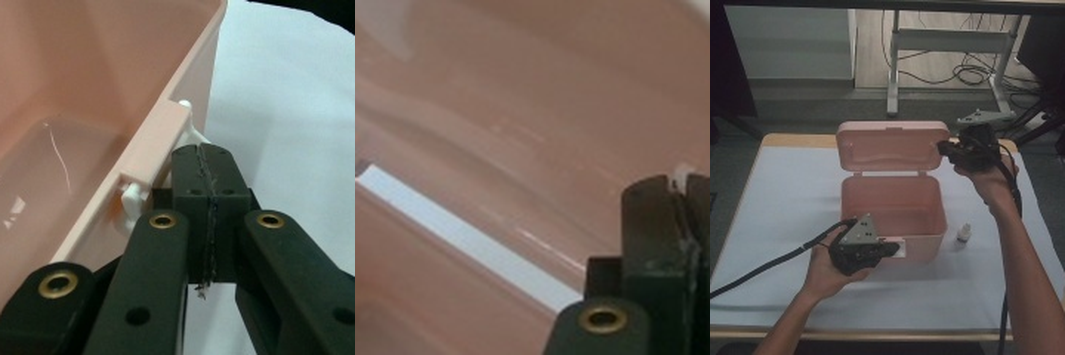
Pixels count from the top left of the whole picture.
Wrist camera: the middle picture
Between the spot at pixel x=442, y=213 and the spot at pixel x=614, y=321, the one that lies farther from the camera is the spot at pixel x=442, y=213.
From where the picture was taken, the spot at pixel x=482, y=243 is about 15.3 inches away.
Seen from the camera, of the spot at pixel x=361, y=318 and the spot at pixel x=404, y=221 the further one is the spot at pixel x=361, y=318.
